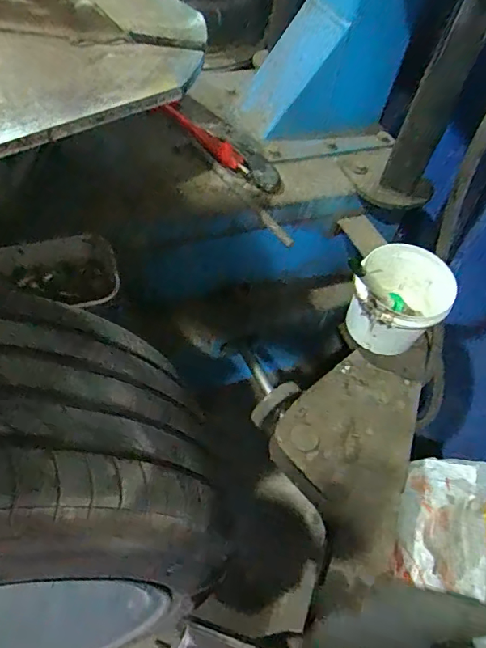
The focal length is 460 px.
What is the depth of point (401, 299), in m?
0.599
